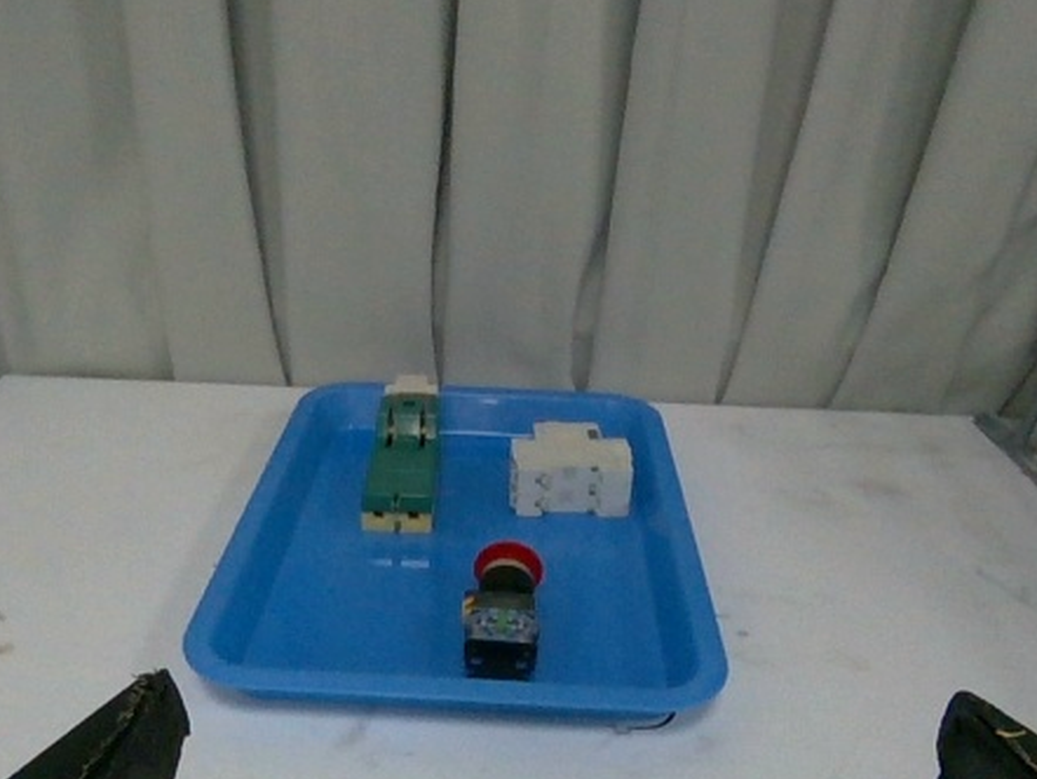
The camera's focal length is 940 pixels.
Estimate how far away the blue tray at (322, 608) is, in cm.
52.8
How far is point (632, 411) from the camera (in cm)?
69.2
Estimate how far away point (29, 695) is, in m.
0.463
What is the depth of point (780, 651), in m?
0.504
